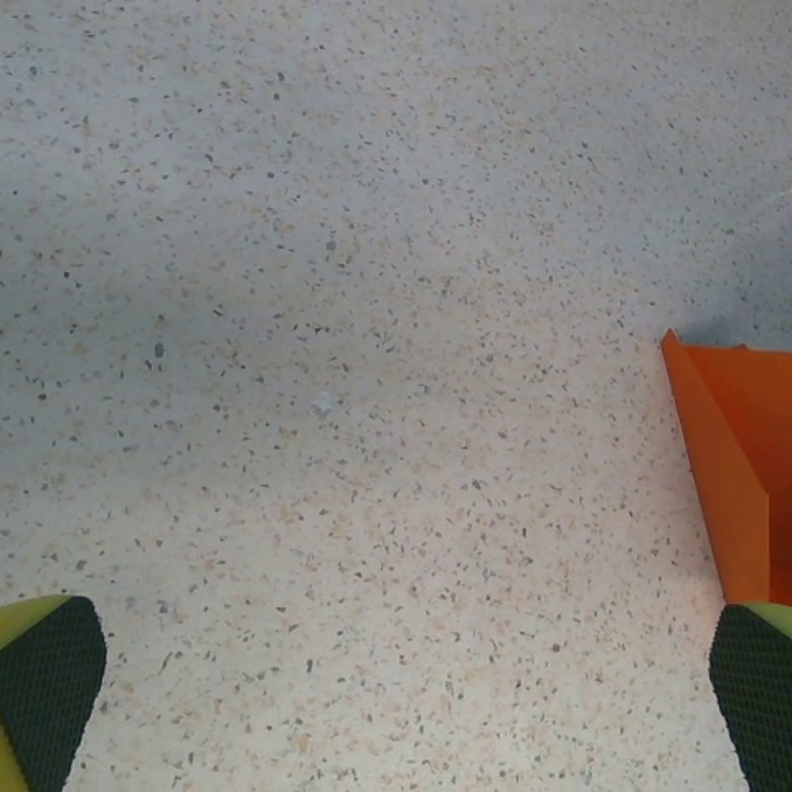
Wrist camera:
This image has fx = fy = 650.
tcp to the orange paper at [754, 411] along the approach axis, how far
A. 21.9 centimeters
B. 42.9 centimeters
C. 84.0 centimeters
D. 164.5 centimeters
A. 21.9 centimeters
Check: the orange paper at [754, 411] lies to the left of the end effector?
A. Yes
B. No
B. No
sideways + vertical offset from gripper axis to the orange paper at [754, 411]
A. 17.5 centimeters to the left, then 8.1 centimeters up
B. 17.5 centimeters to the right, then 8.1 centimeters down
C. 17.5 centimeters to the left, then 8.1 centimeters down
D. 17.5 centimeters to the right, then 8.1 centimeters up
B. 17.5 centimeters to the right, then 8.1 centimeters down
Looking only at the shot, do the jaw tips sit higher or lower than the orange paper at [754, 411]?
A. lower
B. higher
A. lower
